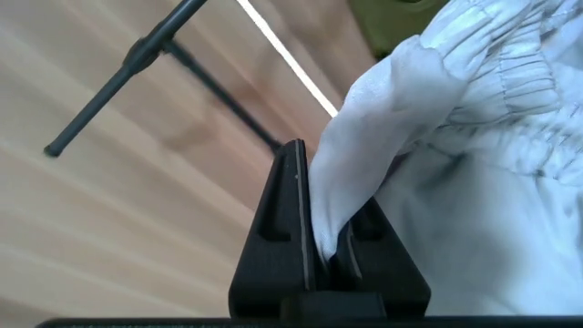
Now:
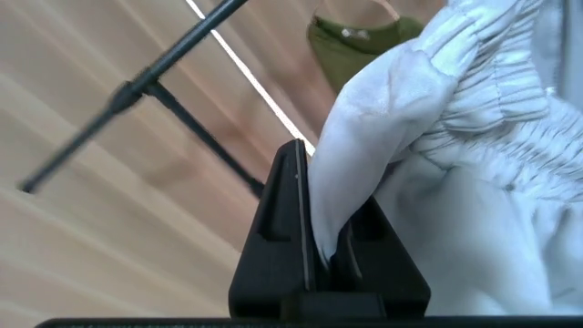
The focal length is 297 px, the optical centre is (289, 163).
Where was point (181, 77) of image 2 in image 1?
[195, 34]
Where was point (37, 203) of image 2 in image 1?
[58, 168]
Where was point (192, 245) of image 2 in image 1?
[212, 209]
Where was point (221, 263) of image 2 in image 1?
[240, 225]
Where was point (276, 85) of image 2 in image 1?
[296, 41]
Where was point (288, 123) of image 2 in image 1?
[308, 83]
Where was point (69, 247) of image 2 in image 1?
[94, 210]
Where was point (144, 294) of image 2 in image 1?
[168, 255]
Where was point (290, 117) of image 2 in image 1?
[310, 77]
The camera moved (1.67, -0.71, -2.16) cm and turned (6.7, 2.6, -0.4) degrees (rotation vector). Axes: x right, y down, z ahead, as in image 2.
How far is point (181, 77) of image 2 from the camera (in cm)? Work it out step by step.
Same point in image 1: (195, 34)
Lens distortion: small
With the camera's turn undone = (195, 34) rotated by (-6.7, -2.6, 0.4) degrees = (185, 71)
Shift in y = 71 − 77 = -6 px, too small to triangulate
Estimated depth ≈ 63.5 cm
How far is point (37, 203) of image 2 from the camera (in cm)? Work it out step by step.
Same point in image 1: (58, 168)
Lens distortion: small
With the camera's turn undone = (58, 168) rotated by (-6.7, -2.6, 0.4) degrees = (33, 202)
Shift in x = 33 − 37 = -4 px, too small to triangulate
Estimated depth ≈ 67.5 cm
